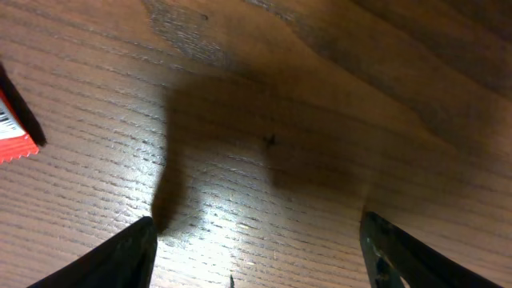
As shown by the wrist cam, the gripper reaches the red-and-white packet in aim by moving up.
